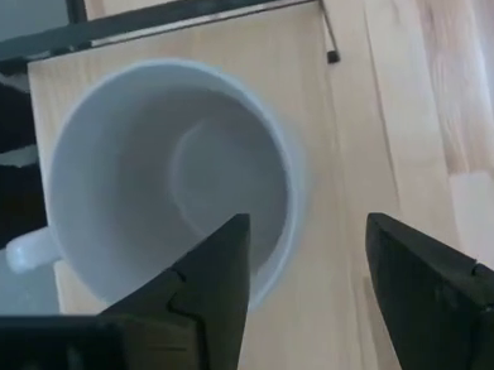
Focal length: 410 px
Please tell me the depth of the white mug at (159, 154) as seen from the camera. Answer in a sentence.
Seen from the camera, the white mug at (159, 154) lies at a depth of 8.7 in.
